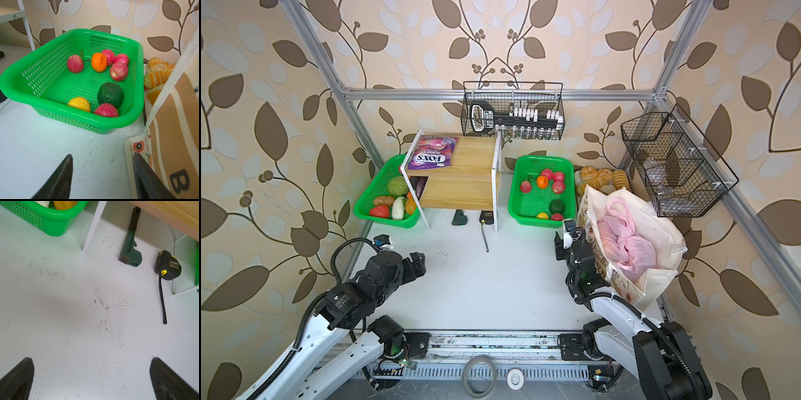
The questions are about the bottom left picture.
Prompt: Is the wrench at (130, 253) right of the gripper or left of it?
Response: Right

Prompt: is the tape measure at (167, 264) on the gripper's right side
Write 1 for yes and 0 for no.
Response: 1

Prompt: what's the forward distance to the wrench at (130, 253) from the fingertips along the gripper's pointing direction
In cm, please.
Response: 28.9 cm

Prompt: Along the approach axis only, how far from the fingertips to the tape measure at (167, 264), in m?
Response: 0.285 m

